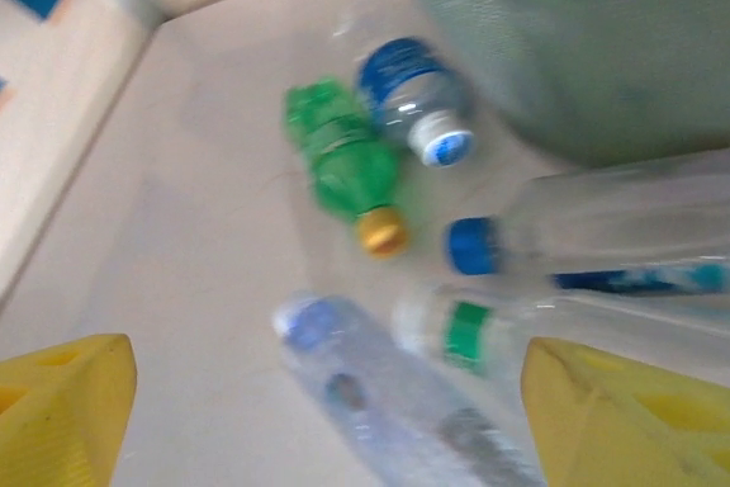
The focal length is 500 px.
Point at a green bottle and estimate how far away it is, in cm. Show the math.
Pixel: (354, 169)
Endpoints: (312, 185), (392, 150)
Size in pixels = √((392 - 312)² + (185 - 150)²) = 87 px
Actual size ≈ 5.7 cm
Depth = focal length · actual size / size in pixels = 500 · 5.7 / 87 = 32.8 cm
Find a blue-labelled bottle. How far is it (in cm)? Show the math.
Pixel: (418, 100)
Endpoints: (386, 136), (452, 70)
Size in pixels = √((452 - 386)² + (136 - 70)²) = 93 px
Actual size ≈ 5.9 cm
Depth = focal length · actual size / size in pixels = 500 · 5.9 / 93 = 31.7 cm
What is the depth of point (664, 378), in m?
0.074
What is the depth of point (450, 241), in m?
0.261
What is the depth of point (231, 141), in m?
0.511
